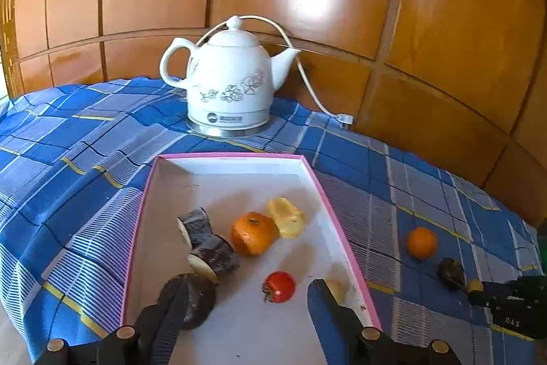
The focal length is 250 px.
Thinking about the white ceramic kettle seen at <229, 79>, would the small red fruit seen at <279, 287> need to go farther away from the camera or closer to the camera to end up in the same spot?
Farther.
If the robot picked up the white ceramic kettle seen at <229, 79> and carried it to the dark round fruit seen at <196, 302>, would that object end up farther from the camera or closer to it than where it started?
Closer.
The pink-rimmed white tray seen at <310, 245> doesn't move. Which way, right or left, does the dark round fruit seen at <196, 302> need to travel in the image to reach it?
Right.
